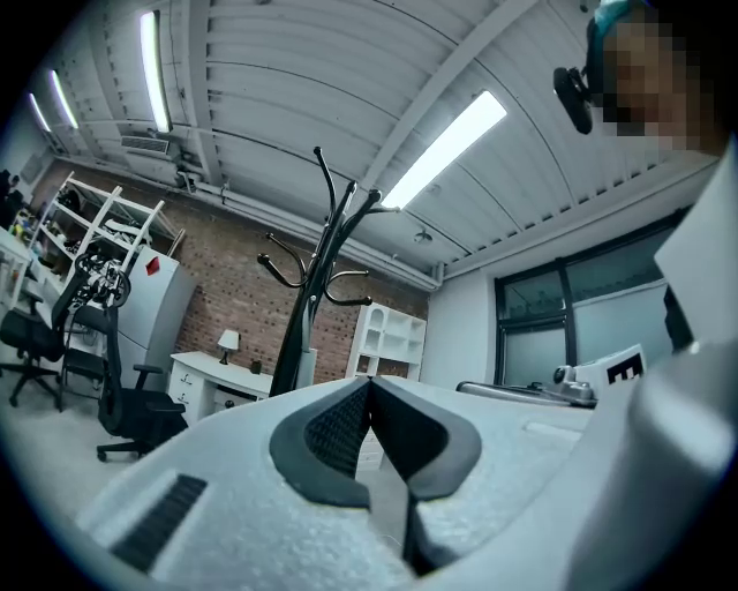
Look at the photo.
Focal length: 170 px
For the log: distance between the spot at pixel 415,232 and the spot at pixel 338,333 in metres? Round it. Just the number.
1.7
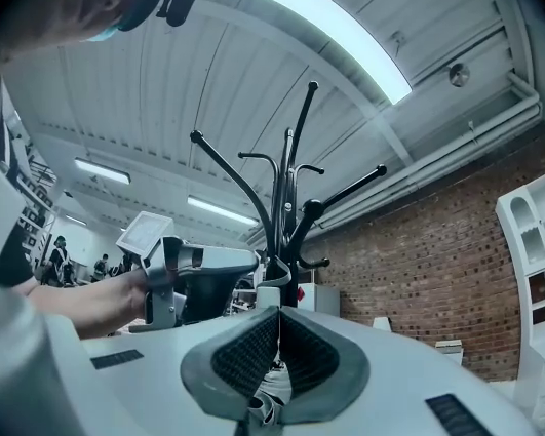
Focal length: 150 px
For the log: distance between the spot at pixel 299,161 and the spot at pixel 176,98 in metres? Round it. Just the number.
1.6
